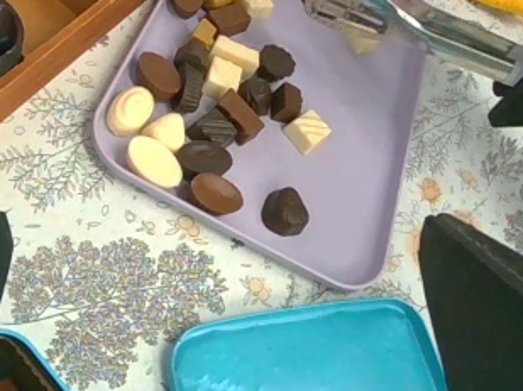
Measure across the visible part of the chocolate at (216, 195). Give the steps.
Physical span ≈ 3.5 cm
Edge pixels: (192, 179), (237, 209)
Span in the image = sqrt((237 - 192)^2 + (209 - 179)^2) = 54 px
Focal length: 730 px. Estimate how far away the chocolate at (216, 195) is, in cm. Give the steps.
Distance from the camera = focal length * physical span / span in the image = 730 * 3.5 / 54 = 47.3 cm
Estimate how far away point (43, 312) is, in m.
0.400
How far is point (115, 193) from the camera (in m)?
0.456
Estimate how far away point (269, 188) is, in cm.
50.1
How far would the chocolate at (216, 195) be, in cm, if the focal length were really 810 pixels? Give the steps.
Distance from the camera = focal length * physical span / span in the image = 810 * 3.5 / 54 = 52.5 cm
